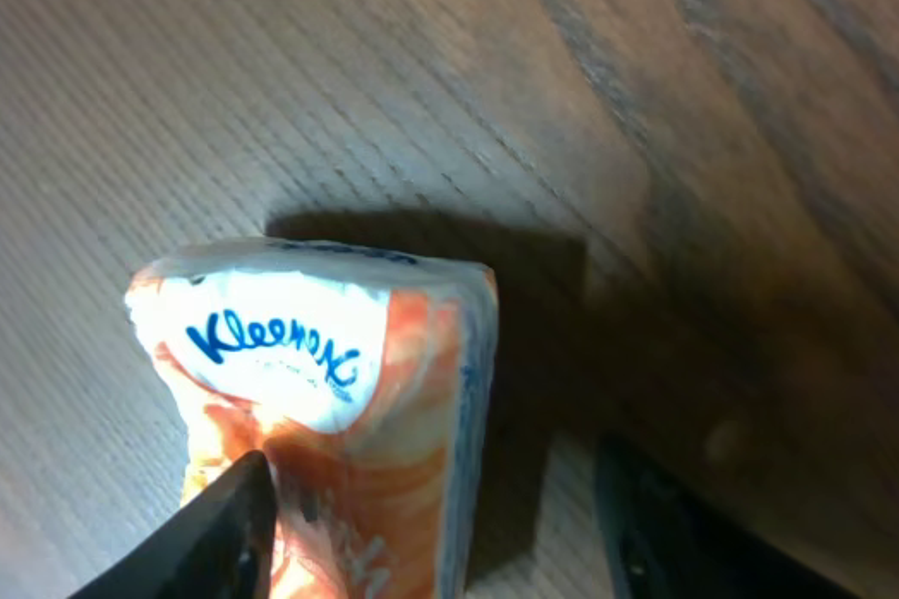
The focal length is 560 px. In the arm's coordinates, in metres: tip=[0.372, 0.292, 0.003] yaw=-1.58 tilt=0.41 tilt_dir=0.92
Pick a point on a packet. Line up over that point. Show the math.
Packet: at (318, 340)
Where the gripper would land: (421, 491)
Offset right in the picture ≈ -0.008 m
Offset up in the picture ≈ 0.031 m
Picture right, in the arm's axes = (cos(yaw), sin(yaw)) = (cos(-1.58), sin(-1.58)) = (-0.009, -1.000)
Picture up, in the arm's axes = (-sin(yaw), cos(yaw)) = (1.000, -0.009)
Move = offset right × picture right + offset up × picture up = -0.008 × (-0.009, -1.000) + 0.031 × (1.000, -0.009) = (0.031, 0.008) m
Target = tip + move = (0.372, 0.292) + (0.031, 0.008) = (0.403, 0.300) m
Distance to move = √(0.031² + 0.008²) = 0.032 m
Already lined up (within 0.02 m)? 0.032 ≥ 0.02, so no
